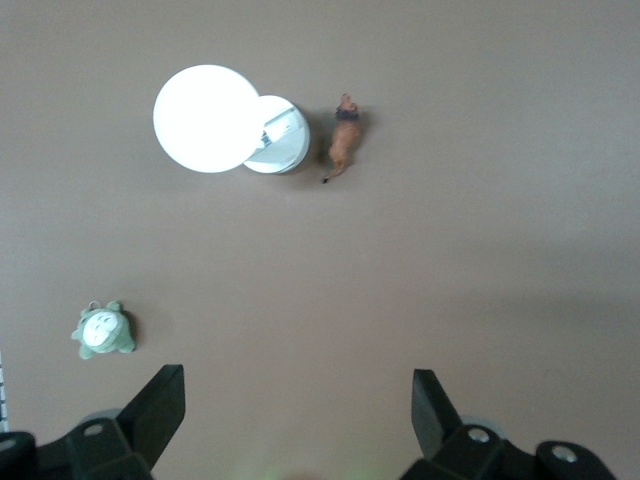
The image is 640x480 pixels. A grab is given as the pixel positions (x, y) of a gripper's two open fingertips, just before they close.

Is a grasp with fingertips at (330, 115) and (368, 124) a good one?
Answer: Yes

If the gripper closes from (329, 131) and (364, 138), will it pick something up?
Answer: Yes

